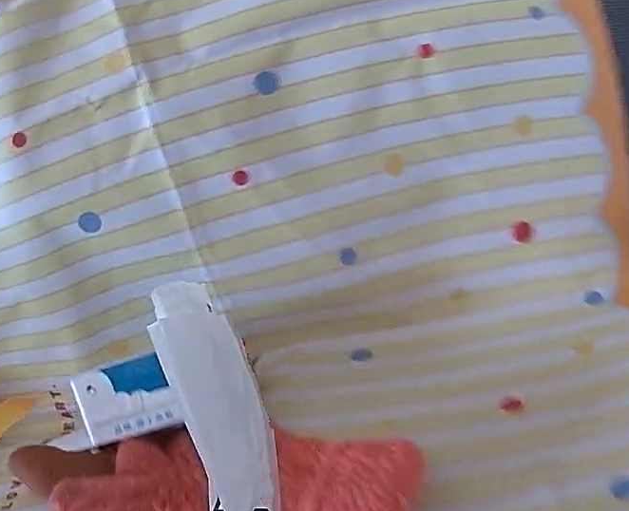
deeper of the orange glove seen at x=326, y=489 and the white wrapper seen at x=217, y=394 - the orange glove
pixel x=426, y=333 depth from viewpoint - 392 mm
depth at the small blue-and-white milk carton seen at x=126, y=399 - 295 mm
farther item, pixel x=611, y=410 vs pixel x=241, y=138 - pixel x=241, y=138
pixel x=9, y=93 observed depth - 325 mm
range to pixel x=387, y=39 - 346 mm
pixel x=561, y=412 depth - 297 mm
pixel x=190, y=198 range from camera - 353 mm
